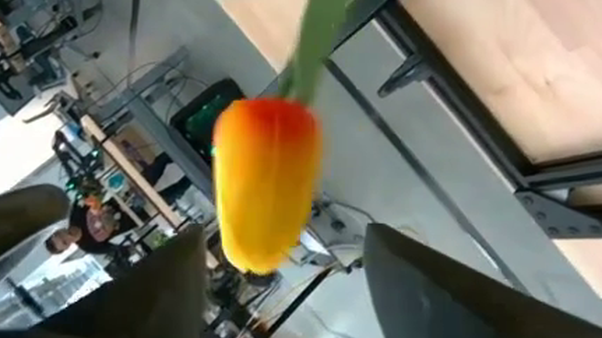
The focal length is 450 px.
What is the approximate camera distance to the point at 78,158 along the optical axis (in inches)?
119.92

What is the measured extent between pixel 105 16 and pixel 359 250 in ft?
9.157

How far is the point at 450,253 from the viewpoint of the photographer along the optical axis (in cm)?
246.8

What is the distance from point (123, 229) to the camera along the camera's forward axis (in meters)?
3.013

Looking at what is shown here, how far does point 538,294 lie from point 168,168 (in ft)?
7.227

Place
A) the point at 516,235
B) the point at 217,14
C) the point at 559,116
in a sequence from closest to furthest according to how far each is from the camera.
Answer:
the point at 559,116, the point at 516,235, the point at 217,14

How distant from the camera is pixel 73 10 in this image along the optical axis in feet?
10.846

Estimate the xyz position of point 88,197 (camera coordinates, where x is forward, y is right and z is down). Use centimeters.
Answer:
(299.2, -147.6, 19.9)

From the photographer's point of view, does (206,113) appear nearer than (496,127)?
No

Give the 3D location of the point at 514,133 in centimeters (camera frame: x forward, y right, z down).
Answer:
(45.0, 19.9, -3.4)

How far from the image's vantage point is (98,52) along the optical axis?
4391 millimetres

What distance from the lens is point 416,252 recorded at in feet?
0.293

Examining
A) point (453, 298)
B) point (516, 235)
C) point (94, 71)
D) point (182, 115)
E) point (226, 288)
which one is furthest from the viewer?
point (94, 71)

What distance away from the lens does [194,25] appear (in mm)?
2680

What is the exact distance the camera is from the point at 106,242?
10.122 ft

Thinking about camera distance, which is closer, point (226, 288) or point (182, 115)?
point (182, 115)

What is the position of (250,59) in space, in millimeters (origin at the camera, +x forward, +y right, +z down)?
(2498, -285, -610)

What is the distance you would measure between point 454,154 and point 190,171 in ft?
5.050

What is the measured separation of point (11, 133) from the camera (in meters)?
3.678

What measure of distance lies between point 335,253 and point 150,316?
11.112 feet

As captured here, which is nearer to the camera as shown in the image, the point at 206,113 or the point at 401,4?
the point at 401,4

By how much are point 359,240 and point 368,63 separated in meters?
1.585

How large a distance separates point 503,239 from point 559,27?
1.907 meters
